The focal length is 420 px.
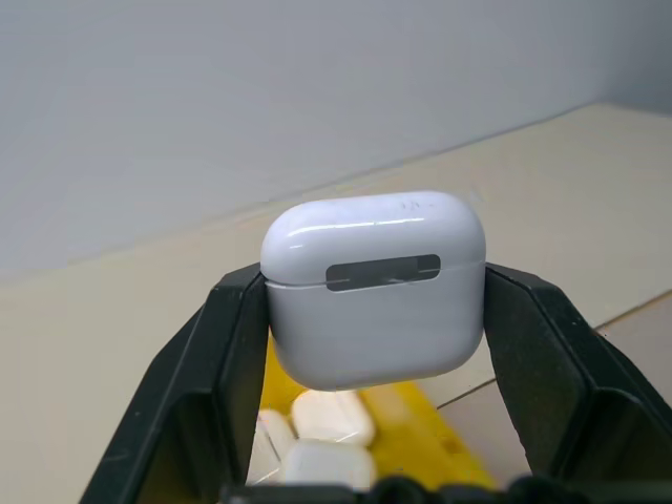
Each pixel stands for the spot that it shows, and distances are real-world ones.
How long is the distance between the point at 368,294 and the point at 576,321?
0.039 meters

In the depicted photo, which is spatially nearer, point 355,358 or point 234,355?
point 234,355

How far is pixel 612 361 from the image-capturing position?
6.2 cm

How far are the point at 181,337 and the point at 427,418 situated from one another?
14.3 centimetres

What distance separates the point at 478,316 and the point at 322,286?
3.6cm

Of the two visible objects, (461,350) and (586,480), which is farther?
(461,350)

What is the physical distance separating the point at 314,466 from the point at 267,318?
16.1cm

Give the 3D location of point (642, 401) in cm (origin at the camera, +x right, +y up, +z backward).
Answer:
(4.3, -2.1, -5.8)

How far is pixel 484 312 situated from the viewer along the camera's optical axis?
0.096 metres

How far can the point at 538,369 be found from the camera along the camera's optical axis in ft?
0.232

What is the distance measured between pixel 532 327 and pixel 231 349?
5.2 centimetres

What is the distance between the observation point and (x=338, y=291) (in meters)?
0.088

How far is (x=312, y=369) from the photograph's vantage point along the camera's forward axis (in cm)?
9.2

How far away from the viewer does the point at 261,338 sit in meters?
0.088

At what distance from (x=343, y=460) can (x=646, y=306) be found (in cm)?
28.8

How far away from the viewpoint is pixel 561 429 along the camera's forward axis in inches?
2.55

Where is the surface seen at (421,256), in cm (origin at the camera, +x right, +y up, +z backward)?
(1.8, -0.1, -8.6)

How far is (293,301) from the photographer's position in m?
0.088

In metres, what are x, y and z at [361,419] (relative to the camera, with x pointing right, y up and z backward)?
(0.015, -0.098, -0.242)

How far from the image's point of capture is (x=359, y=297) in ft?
0.291
